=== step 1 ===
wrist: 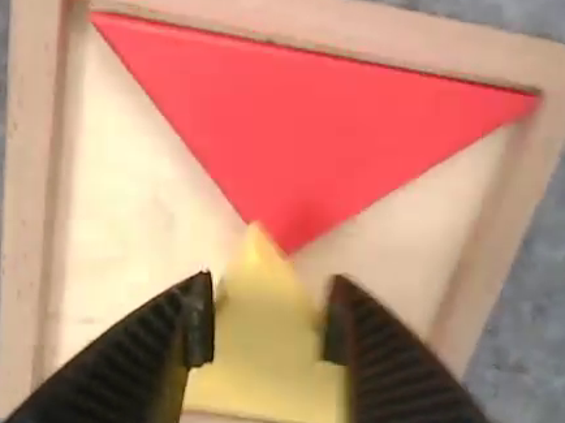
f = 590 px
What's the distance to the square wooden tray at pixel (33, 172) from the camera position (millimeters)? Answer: 129 millimetres
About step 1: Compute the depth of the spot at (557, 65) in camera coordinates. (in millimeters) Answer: 127 millimetres
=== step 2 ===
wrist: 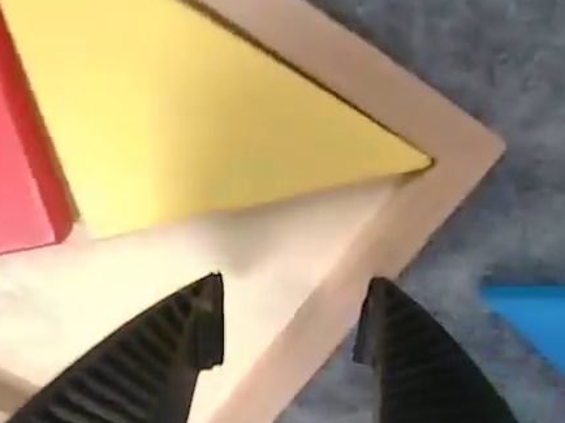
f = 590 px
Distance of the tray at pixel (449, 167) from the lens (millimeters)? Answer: 113 millimetres
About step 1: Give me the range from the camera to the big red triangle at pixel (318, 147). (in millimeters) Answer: 129 millimetres
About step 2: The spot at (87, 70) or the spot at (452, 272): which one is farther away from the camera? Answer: the spot at (452, 272)
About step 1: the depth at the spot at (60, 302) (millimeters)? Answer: 147 millimetres
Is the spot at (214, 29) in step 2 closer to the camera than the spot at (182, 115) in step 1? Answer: yes
